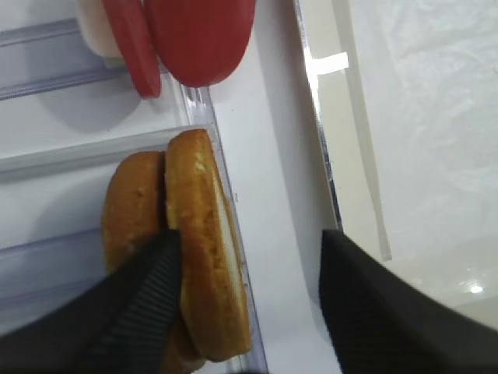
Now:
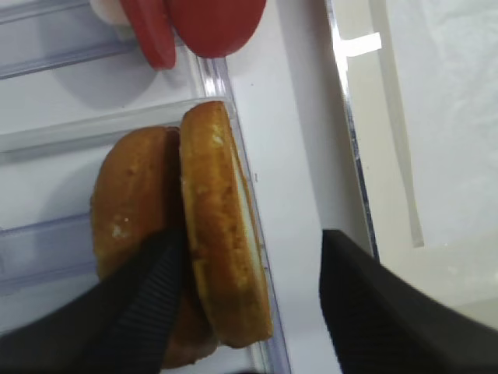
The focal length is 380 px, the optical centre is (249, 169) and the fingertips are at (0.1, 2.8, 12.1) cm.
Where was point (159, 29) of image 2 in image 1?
[148, 59]
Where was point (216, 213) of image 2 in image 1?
[198, 236]
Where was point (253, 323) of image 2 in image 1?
[232, 338]
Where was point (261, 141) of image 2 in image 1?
[241, 163]
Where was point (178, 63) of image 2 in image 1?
[163, 90]
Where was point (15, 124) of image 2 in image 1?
out of view
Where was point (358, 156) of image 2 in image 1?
[331, 177]
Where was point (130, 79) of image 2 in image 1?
[115, 104]
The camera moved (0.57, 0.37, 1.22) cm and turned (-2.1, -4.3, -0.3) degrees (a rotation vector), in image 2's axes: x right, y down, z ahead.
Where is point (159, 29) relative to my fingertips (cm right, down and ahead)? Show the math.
Same point in image 1: (148, 59)
Lens distortion: small
Corrected for the turn = (148, 59) rotated by (2.1, 4.3, 0.3) degrees = (178, 45)
Disparity in x = 178 - 159 = 19 px
Pixels from centre = 178 - 249 = -71 px
Depth = (focal length * move right - pixels from centre * move ahead) / disparity = (380 * 0.57 - (-71) * 1.22) / 19 = (216.6 - (-86.62)) / 19 = 303.22 / 19 = 16.0 cm
Right of the camera = (x - centre x) * depth / focal length = (159 - 249) * 16.0 / 380 = -3.8 cm
Down from the camera = (y - centre y) * depth / focal length = (29 - 169) * 16.0 / 380 = -5.9 cm
From the fingertips = (right, down, depth) - fingertips = (-3.8, -5.9, 16.0) - (0.1, 2.8, 12.1) = (-3.9, -8.7, 3.9) cm
Is that point where the fingertips would close? no
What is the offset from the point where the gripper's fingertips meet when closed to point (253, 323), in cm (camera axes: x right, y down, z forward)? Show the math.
Same point in image 1: (232, 338)
Lens distortion: small
Corrected for the turn = (232, 338) rotated by (2.1, 4.3, 0.3) degrees = (260, 321)
Disparity in x = 260 - 253 = 7 px, too small to triangulate
Depth by eye ≈ 11.8 cm
Right of the camera = (x - centre x) * depth / focal length = (253 - 249) * 11.8 / 380 = 0.1 cm
Down from the camera = (y - centre y) * depth / focal length = (323 - 169) * 11.8 / 380 = 4.8 cm
From the fingertips = (right, down, depth) - fingertips = (0.1, 4.8, 11.8) - (0.1, 2.8, 12.1) = (0.0, 2.0, -0.3) cm
Is that point where the fingertips would close? maybe
